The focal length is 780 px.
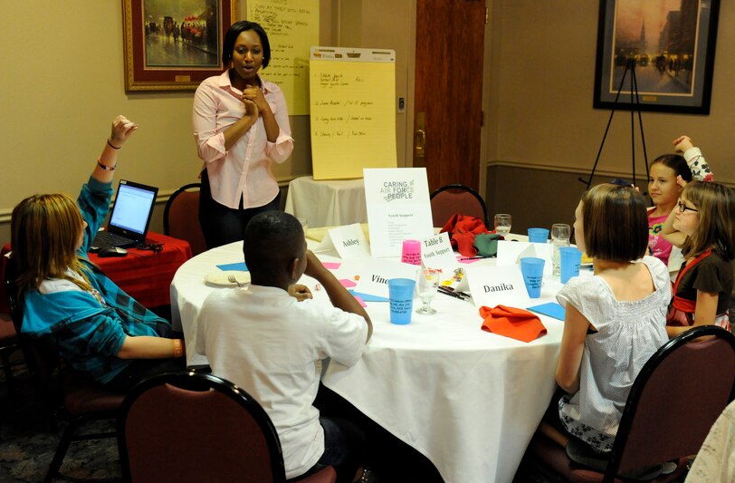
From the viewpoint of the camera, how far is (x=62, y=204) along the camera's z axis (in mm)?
2320

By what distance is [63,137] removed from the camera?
160 inches

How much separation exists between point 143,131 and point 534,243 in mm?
2418

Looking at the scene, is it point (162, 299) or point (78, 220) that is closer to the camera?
point (78, 220)

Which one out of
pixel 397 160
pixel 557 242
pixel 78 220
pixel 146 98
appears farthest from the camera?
pixel 397 160

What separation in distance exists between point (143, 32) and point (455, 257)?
231cm

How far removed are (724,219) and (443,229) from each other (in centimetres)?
121

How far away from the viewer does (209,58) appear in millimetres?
4660

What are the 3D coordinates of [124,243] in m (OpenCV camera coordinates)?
(-1.12, 0.01, 3.61)

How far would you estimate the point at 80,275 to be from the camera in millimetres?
2445

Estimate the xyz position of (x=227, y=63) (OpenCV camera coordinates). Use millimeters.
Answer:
(-689, -875, 3852)

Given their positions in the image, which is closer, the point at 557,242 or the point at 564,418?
the point at 564,418

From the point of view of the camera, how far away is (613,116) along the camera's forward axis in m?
6.09

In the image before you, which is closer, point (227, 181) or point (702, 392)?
point (702, 392)

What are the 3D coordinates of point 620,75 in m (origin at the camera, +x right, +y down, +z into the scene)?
(1.96, -1.28, 5.99)

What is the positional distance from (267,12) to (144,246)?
2.09 meters

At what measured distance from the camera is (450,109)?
6.32m

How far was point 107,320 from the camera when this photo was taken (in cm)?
235

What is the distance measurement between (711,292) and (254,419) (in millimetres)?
1604

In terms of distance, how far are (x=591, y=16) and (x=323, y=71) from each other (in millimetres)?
2362

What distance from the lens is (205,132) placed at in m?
3.77

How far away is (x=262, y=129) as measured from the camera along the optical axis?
3925mm

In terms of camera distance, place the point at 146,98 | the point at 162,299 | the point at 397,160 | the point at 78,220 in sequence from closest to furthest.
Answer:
the point at 78,220, the point at 162,299, the point at 146,98, the point at 397,160
